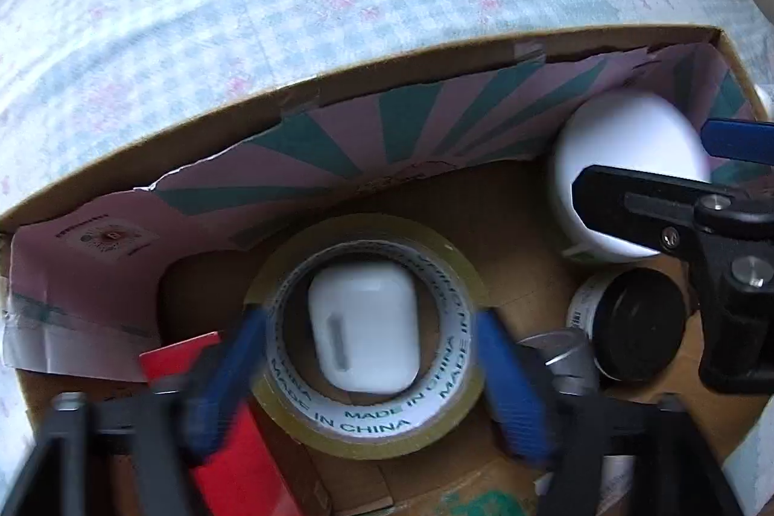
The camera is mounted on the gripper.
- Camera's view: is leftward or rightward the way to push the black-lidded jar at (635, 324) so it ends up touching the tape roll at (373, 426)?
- Leftward.
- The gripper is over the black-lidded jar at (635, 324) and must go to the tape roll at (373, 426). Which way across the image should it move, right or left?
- Left.
